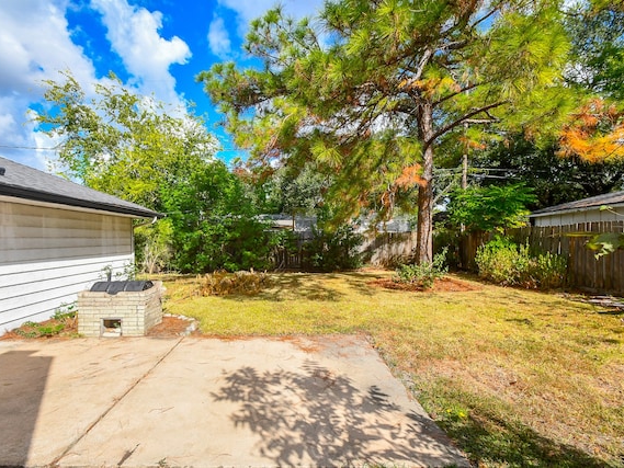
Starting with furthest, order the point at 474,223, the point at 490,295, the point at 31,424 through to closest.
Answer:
the point at 474,223 → the point at 490,295 → the point at 31,424

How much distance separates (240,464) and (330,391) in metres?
1.08

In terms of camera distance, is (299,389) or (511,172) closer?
(299,389)

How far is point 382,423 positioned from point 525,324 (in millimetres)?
3537

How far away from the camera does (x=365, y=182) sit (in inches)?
238

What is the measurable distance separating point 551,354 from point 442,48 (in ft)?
16.7

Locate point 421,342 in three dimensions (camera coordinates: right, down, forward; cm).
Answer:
(141, 140, 400)

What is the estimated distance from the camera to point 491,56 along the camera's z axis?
4.49 m

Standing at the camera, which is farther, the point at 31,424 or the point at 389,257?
the point at 389,257

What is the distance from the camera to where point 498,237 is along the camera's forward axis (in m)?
8.64

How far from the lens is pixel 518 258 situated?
7.77 metres

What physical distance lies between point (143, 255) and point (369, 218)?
7.90 metres

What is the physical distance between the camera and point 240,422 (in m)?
2.35

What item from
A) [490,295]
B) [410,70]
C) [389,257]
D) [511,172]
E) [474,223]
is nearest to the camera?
[410,70]

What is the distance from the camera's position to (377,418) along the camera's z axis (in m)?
2.43

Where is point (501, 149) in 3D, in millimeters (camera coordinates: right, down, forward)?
(9821, -4377, 16140)

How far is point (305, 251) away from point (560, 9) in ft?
29.2

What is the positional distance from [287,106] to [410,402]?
4862mm

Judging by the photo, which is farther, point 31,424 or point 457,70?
point 457,70

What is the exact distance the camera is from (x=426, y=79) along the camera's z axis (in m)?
5.30

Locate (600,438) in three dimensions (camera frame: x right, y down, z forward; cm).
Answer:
(202, 144, 220)

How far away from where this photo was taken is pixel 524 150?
1571 cm

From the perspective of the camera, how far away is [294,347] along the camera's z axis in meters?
3.88
